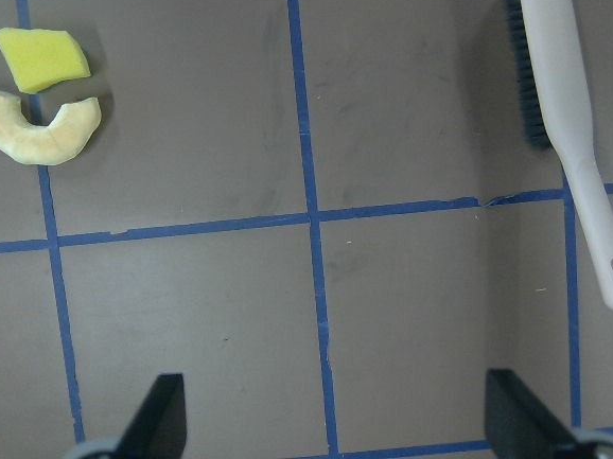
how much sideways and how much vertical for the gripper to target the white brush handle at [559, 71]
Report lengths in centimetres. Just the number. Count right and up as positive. [19.8, 14.3]
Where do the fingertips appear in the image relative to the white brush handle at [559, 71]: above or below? below
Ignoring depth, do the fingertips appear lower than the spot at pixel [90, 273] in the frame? yes
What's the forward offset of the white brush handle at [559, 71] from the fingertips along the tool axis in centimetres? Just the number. 24.4
